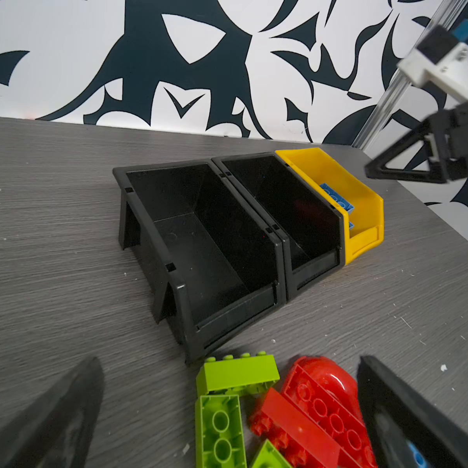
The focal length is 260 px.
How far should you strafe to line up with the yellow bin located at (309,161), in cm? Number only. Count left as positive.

-15.5

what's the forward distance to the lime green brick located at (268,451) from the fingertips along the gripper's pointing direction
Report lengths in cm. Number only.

4.1

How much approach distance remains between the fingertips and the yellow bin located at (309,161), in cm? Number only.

40.6

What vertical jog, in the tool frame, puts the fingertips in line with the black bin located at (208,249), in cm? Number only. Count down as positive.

8.8

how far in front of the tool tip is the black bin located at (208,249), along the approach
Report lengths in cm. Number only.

22.2

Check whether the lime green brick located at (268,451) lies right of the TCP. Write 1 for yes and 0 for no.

1

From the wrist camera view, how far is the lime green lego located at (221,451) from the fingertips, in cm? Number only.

13.6

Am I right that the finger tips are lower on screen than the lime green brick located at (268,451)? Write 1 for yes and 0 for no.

0

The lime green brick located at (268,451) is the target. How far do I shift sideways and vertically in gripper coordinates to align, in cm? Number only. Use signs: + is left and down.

[-3.2, 14.1]

